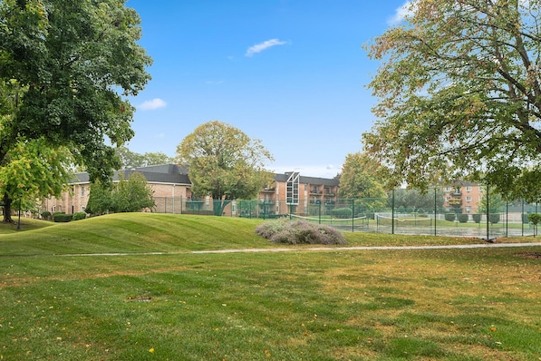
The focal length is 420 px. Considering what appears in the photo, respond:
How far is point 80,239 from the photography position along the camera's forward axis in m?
19.5

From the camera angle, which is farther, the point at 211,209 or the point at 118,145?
the point at 211,209

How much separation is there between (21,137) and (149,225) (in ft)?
28.4

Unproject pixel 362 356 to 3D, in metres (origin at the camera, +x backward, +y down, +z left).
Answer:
(-4.90, 2.02, -1.07)

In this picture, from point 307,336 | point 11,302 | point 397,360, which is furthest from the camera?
point 11,302

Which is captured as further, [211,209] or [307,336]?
[211,209]

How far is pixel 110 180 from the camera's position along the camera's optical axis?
16581mm

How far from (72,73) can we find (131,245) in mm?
7908

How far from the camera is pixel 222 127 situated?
179 ft

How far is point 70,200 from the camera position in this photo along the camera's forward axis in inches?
2272

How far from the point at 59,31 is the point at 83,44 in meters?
0.86

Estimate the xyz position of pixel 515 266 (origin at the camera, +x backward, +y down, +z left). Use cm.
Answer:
(-1298, 261, -746)

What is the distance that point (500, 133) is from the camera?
15.6 meters

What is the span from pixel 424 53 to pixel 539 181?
8263 mm

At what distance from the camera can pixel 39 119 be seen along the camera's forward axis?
1406 cm

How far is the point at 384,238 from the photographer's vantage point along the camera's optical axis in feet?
78.4

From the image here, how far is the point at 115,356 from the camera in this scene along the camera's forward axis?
4.92 metres

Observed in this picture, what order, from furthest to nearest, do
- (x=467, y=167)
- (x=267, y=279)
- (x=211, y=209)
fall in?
(x=211, y=209) > (x=467, y=167) > (x=267, y=279)

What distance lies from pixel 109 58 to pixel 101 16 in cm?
182

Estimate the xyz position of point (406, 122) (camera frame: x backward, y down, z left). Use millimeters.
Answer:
(-14195, -1923, -4546)

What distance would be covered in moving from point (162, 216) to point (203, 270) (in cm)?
1554

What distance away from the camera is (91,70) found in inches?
575

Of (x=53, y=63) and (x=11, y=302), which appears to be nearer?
(x=11, y=302)
